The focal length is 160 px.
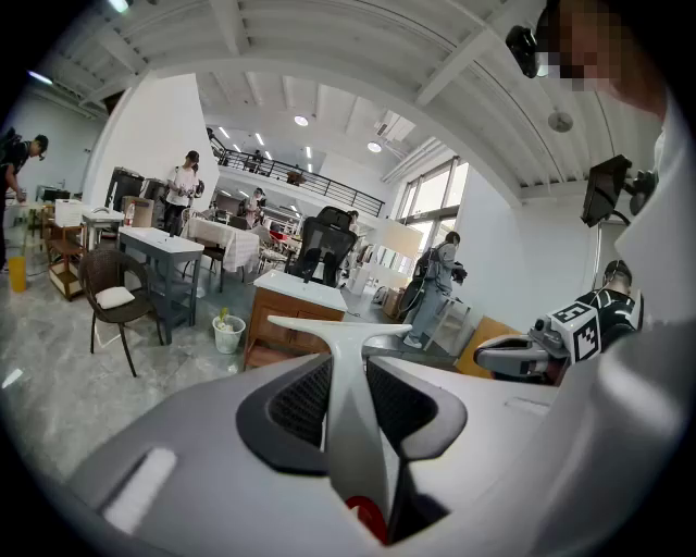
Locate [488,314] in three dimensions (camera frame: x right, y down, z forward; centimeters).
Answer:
(195.2, 52.8, 181.3)

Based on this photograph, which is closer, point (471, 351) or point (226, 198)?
point (471, 351)

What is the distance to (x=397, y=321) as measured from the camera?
284.1 centimetres

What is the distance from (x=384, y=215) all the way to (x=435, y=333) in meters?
5.767

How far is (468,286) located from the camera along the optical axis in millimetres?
2293

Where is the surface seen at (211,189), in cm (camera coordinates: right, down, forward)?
(-405.5, -261.4, 378.5)

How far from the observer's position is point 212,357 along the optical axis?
1.062m

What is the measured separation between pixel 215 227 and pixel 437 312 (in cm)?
276.5

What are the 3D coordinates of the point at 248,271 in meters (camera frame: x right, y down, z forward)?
(-1.310, -0.069, 2.015)

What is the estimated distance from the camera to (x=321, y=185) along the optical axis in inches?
247.73

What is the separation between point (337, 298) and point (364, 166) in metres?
7.074

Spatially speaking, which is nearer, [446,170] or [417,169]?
[446,170]

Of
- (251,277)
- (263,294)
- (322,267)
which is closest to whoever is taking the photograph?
(263,294)

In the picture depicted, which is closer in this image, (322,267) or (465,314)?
(322,267)

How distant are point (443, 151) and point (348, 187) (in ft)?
12.454

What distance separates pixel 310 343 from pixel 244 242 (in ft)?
4.328

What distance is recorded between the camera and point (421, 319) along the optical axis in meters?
1.919

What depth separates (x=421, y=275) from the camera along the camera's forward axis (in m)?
1.904

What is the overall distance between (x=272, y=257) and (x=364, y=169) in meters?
6.414

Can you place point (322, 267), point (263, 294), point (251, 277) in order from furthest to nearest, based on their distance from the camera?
1. point (251, 277)
2. point (322, 267)
3. point (263, 294)

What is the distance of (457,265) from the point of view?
1799mm

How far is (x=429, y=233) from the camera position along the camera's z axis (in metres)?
4.136

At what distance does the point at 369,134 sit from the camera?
495.9 cm
